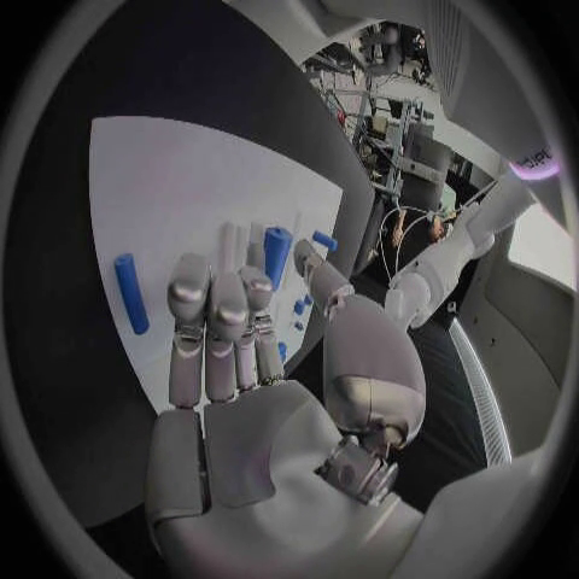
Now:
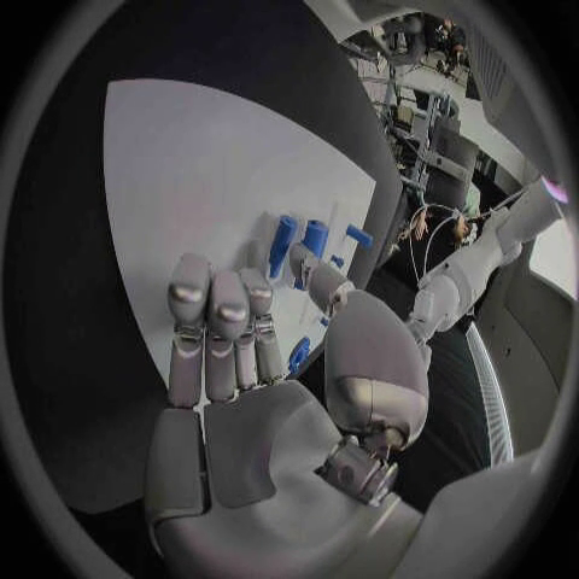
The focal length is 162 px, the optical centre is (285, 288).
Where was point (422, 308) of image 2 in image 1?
[393, 306]
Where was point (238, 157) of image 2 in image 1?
[205, 178]
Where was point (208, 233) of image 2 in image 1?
[181, 244]
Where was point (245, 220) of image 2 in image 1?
[213, 231]
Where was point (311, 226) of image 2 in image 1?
[275, 234]
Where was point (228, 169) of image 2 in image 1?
[197, 189]
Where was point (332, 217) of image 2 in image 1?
[296, 225]
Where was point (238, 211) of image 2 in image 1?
[207, 224]
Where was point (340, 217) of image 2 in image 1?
[306, 225]
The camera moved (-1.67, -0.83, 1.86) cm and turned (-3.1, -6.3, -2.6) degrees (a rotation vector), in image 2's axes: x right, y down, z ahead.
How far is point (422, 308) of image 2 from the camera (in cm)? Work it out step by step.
In image 1: (393, 306)
Lens distortion: too large to triangulate
Depth ≈ 27.0 cm
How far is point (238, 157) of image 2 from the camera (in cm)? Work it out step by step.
In image 1: (205, 178)
Lens distortion: too large to triangulate
Depth ≈ 9.5 cm
